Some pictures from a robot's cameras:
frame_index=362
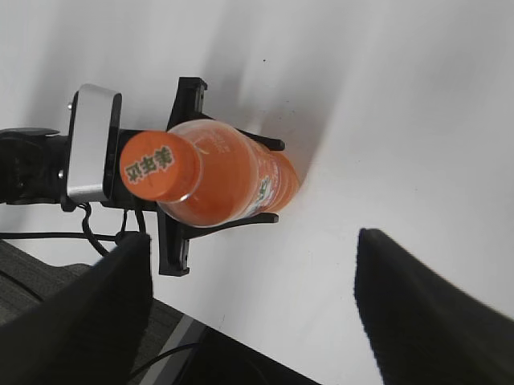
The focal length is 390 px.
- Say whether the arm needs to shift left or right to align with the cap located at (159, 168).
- Left
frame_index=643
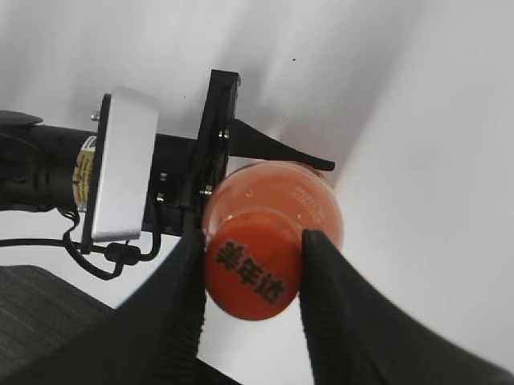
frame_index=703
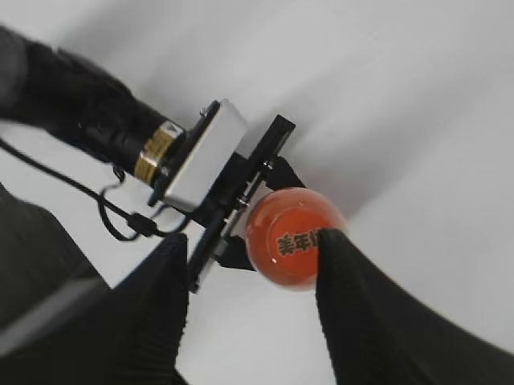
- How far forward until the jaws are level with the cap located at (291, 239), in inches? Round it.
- 2 inches
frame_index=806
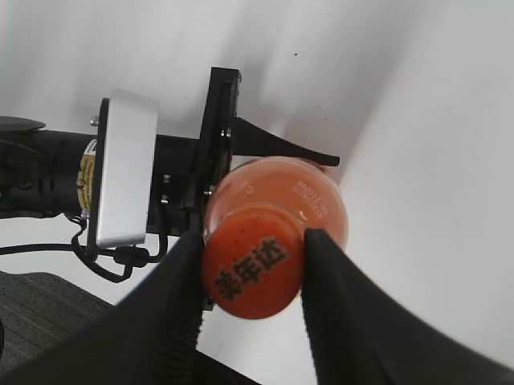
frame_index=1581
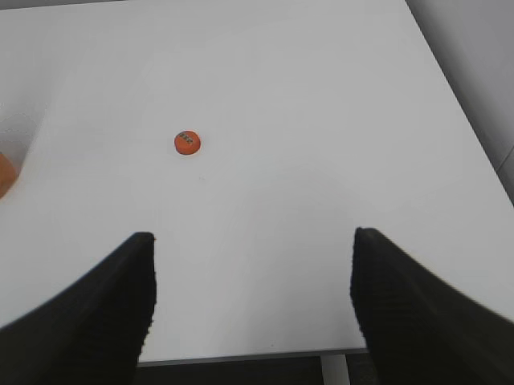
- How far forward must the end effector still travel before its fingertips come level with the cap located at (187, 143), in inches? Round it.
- 13 inches
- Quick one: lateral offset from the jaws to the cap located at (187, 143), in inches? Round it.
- Left: 3 inches
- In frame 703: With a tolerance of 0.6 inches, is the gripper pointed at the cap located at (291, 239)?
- No
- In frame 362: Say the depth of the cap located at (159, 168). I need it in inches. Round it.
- 7 inches
